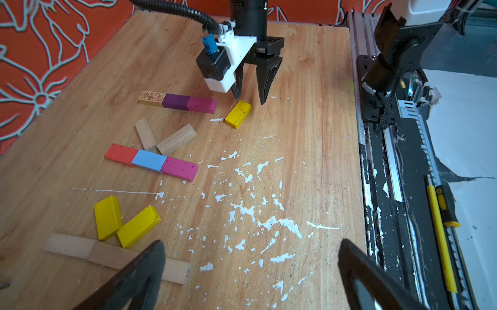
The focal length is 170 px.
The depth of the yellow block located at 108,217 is 28.1 cm.
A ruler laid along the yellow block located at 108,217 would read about 6.2 cm.
